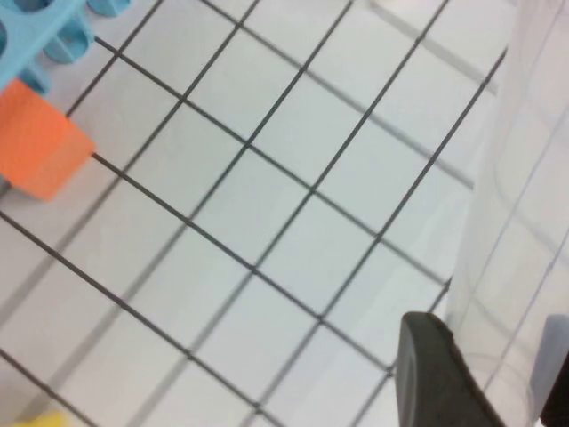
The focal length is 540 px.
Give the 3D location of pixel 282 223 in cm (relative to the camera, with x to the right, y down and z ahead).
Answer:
(-0.2, 0.2, 26.3)

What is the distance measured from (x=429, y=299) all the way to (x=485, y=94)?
111 mm

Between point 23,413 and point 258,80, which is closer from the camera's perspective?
point 23,413

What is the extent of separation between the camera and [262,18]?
284 mm

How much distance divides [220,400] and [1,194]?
14.1 cm

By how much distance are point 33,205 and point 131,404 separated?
10.3 cm

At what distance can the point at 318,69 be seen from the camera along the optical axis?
0.920 feet

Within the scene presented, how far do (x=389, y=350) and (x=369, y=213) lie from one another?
0.216 ft

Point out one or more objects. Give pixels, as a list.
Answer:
- clear test tube [516, 178]

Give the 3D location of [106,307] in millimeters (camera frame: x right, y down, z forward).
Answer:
(-83, 41, 250)

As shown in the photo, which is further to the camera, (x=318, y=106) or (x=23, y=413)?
(x=318, y=106)

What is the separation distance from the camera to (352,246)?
26.2 centimetres

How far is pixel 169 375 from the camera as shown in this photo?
24.6cm

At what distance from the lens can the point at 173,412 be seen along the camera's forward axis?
9.56 inches

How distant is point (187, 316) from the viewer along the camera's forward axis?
0.25 meters

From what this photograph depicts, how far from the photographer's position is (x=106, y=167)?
0.865 feet

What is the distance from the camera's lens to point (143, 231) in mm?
259
